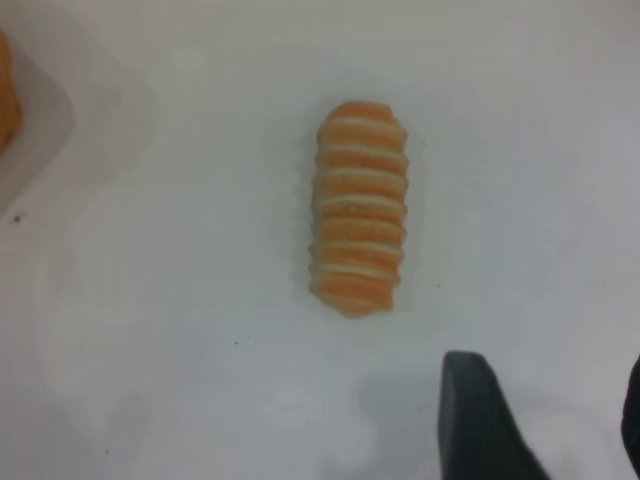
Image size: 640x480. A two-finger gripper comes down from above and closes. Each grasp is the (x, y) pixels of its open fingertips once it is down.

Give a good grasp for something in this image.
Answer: [[296, 206], [419, 214]]

